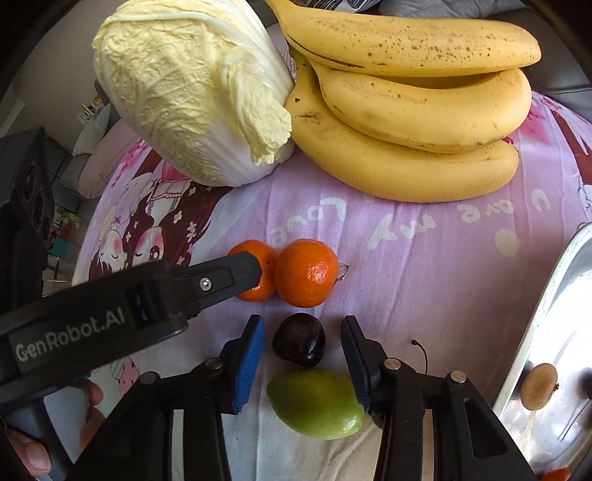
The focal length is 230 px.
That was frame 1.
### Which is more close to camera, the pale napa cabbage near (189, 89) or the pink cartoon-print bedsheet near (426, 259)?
The pale napa cabbage.

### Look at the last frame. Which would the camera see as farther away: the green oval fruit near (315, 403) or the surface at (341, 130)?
The surface at (341, 130).

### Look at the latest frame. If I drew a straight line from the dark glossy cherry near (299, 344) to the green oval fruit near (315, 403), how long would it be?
Approx. 32 mm.

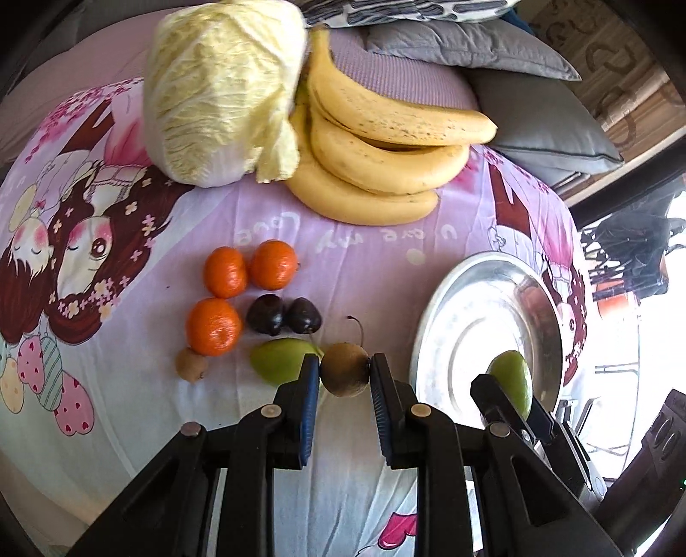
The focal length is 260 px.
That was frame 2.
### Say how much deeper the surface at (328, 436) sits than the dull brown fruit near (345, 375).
Approx. 68 mm.

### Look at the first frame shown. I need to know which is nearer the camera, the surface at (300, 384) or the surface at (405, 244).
The surface at (300, 384).

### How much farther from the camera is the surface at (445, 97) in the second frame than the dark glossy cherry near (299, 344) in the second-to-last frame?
223 mm.

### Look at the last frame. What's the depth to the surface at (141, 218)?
Approx. 179 mm.

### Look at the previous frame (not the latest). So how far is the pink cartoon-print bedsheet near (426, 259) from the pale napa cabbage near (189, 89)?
Approx. 151 mm.

